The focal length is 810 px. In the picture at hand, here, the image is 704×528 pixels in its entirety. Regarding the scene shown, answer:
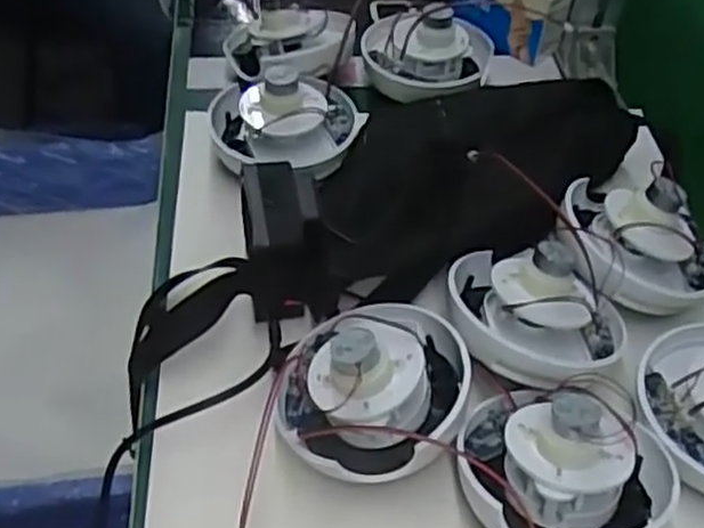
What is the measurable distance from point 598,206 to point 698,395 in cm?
17.7

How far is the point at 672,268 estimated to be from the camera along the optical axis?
52.1 centimetres

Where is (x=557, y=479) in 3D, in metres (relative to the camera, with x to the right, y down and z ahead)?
(0.097, 0.102, 0.383)

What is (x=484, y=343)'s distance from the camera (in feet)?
1.460

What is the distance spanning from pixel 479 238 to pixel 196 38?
343 millimetres

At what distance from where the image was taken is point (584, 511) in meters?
0.395

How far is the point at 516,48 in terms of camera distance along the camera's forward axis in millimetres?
704

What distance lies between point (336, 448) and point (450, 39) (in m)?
0.354

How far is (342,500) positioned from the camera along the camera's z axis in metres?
0.425

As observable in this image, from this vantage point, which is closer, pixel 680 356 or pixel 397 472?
pixel 397 472

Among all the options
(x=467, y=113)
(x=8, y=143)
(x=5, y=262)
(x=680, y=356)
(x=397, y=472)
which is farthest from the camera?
(x=5, y=262)

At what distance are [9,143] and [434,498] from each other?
2.038ft

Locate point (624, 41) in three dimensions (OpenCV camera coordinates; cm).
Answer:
(23.5, -19.2, 69.4)

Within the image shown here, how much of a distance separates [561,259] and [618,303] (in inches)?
2.43

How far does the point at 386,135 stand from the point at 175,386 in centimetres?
25.7

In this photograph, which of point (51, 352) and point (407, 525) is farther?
point (51, 352)

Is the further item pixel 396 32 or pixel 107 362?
pixel 107 362

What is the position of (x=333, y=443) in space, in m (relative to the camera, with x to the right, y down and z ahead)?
(-0.009, 0.092, 0.416)

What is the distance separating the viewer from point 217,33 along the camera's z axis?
70.5cm

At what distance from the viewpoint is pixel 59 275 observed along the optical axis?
101.0 centimetres

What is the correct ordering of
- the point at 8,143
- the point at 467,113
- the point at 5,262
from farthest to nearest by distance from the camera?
the point at 5,262 > the point at 8,143 > the point at 467,113

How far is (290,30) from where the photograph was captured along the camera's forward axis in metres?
0.626

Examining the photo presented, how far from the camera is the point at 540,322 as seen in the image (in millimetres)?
459
